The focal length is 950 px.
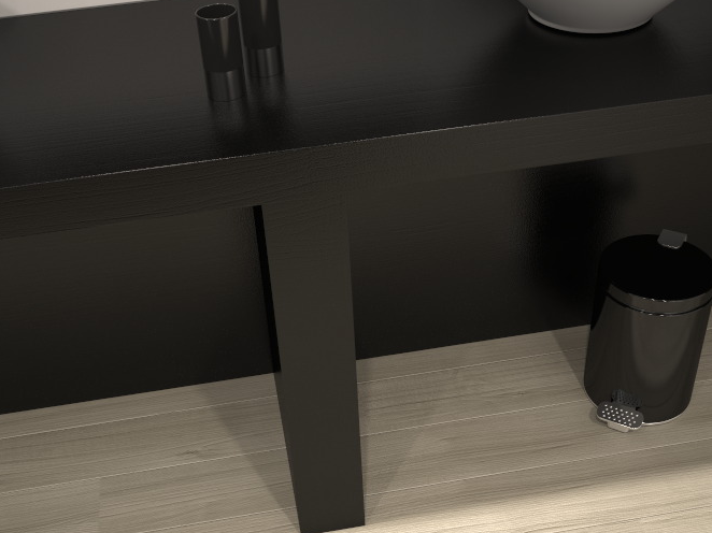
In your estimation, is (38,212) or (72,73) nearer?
(38,212)

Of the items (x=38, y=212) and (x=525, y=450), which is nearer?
(x=38, y=212)

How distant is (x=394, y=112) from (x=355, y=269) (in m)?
0.71

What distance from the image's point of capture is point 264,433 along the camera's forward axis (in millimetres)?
2059

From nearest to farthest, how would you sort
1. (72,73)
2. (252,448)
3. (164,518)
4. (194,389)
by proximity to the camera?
(72,73) → (164,518) → (252,448) → (194,389)

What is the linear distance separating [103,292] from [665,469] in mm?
1204

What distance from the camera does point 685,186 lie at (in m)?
2.11

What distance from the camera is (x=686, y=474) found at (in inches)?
76.0

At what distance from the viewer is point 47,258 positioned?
1.92 metres

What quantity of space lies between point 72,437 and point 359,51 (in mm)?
1077

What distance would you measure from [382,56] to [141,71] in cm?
40

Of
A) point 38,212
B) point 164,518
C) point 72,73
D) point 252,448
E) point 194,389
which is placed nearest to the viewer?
point 38,212

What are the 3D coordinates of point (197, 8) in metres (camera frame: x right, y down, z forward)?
(-0.30, -0.49, 1.79)

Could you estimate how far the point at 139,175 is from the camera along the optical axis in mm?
1317

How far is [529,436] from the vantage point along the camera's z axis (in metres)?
2.02

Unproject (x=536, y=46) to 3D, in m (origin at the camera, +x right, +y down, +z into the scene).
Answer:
(0.30, -0.36, 1.58)

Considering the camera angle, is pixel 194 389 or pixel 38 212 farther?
pixel 194 389

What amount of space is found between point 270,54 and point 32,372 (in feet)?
3.26

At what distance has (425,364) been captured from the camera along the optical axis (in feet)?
7.27

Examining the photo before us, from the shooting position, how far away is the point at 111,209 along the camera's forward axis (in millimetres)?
1340

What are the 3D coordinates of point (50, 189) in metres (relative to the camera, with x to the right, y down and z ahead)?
(-0.42, -0.11, 1.30)

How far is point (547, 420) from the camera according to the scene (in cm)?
206

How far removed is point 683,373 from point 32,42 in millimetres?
1419
